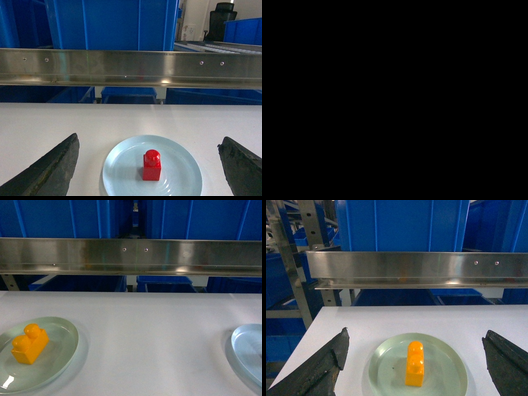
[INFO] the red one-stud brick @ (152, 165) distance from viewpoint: 29 cm
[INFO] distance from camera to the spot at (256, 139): 41 cm
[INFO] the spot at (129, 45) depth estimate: 44 cm
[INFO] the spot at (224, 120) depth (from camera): 48 cm
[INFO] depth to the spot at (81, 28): 42 cm
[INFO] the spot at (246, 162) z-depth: 8 cm
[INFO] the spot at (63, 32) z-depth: 43 cm
